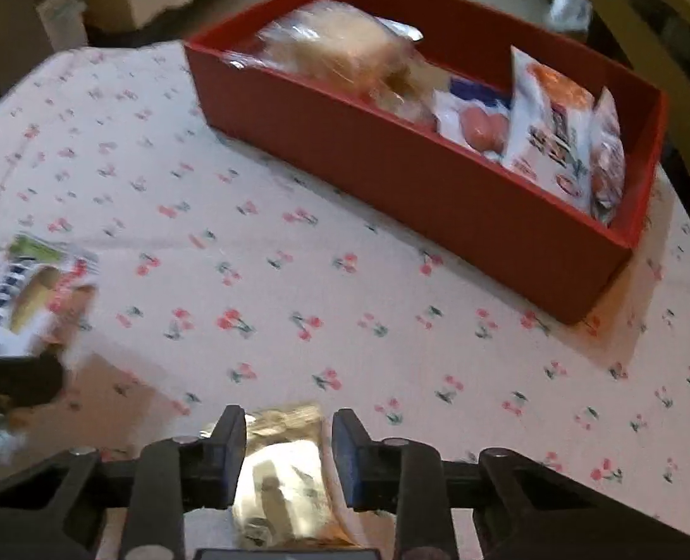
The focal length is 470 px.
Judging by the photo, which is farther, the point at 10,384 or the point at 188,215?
the point at 188,215

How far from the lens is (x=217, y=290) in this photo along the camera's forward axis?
24.4 centimetres

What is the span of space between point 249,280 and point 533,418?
0.162 meters

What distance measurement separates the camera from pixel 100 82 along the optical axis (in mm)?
364

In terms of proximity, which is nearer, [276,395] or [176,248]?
[276,395]

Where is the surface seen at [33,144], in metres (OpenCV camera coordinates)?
(-0.257, -0.120, 0.323)

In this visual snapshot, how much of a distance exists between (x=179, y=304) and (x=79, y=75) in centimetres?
29.9

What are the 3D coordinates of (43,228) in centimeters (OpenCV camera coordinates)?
(-20.0, -3.8, 26.8)

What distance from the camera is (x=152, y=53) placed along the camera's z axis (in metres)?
0.388

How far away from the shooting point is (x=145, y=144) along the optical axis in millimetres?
315

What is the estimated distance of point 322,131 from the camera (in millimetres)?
254

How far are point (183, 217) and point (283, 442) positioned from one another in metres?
0.153

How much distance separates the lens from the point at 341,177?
0.276 metres

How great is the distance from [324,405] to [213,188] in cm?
15.7

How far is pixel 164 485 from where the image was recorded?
0.071 meters

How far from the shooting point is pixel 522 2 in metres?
1.204

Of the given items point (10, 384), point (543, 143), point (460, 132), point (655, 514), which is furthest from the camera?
point (460, 132)

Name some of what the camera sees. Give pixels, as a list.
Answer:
- gold packet (283,478)
